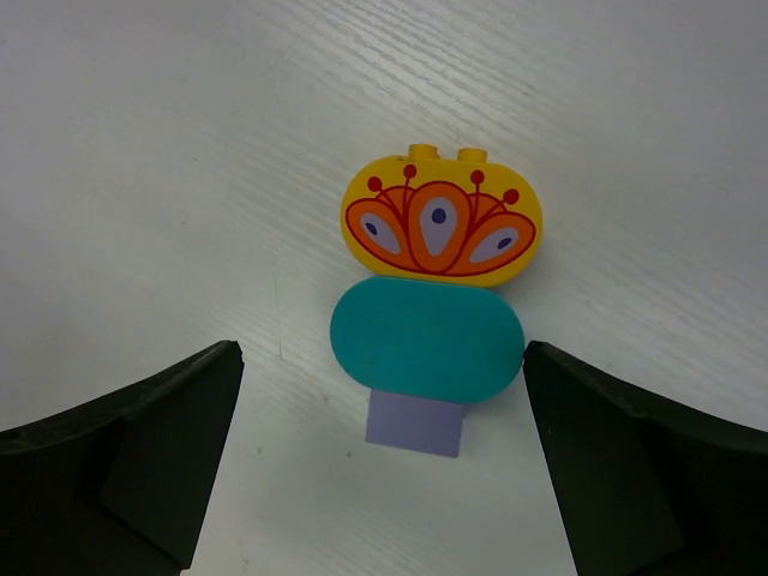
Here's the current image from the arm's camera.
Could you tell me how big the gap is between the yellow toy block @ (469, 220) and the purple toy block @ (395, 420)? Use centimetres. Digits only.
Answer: 3.8
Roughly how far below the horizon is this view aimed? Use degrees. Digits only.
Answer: 78
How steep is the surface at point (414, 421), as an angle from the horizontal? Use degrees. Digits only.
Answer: 1
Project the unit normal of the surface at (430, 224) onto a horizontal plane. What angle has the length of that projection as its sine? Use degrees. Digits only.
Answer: 0
